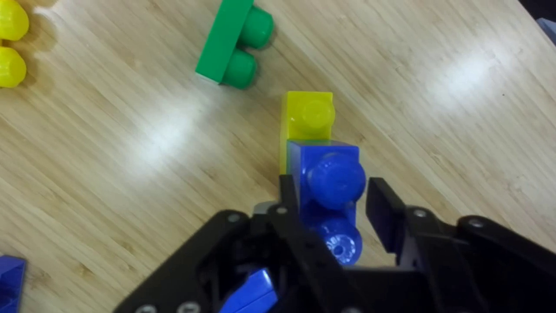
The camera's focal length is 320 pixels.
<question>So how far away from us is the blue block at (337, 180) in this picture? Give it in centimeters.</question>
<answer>The blue block at (337, 180) is at a depth of 16.2 cm.</answer>
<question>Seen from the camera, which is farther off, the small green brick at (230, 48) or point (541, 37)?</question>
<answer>Comparing the small green brick at (230, 48) with point (541, 37), the object at greater depth is point (541, 37).</answer>
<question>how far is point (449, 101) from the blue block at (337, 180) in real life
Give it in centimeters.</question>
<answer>In the real scene, the blue block at (337, 180) and point (449, 101) are separated by 16.5 cm, point to point.</answer>
